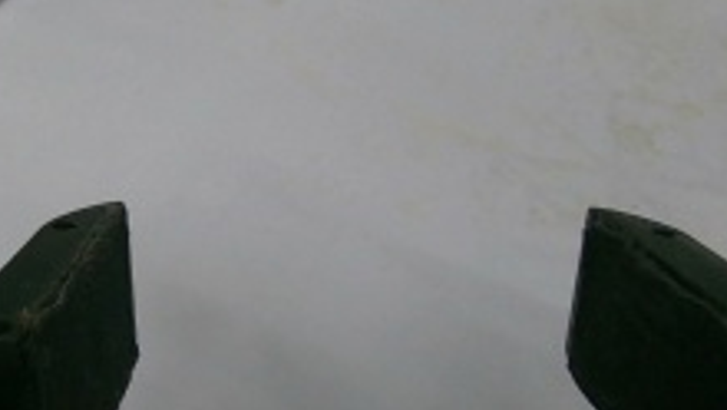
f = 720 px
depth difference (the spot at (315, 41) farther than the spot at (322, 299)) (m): 0.050
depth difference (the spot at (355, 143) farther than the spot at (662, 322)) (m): 0.093
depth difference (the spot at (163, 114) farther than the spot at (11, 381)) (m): 0.113
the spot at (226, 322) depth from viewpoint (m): 0.142
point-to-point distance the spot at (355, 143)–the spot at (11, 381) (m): 0.120
